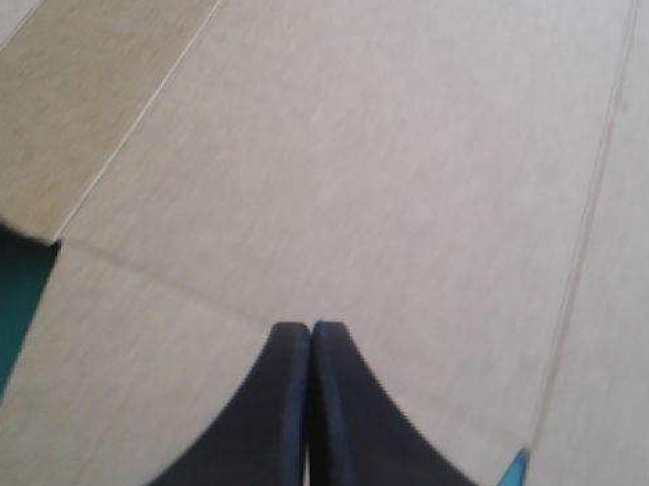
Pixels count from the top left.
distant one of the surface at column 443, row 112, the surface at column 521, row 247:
The surface at column 443, row 112.
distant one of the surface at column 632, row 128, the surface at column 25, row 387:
The surface at column 632, row 128.
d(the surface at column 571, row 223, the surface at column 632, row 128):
2.5 inches.
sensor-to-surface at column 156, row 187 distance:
11.1 inches.
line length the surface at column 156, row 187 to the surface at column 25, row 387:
3.7 inches.
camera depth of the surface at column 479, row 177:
11.1 inches.
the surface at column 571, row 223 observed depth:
10.6 inches.
